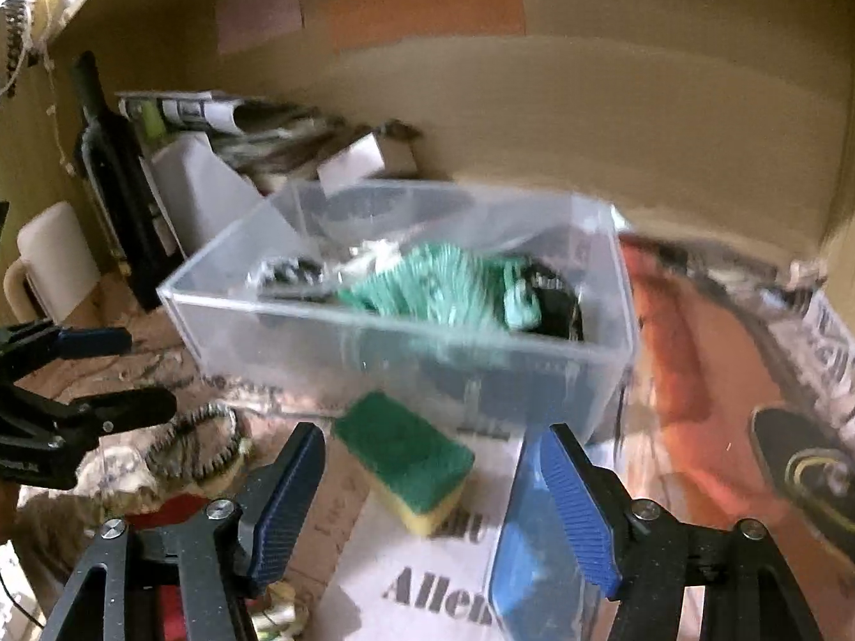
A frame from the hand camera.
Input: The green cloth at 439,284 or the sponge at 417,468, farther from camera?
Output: the green cloth
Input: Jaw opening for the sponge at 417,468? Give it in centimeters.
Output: 4 centimeters
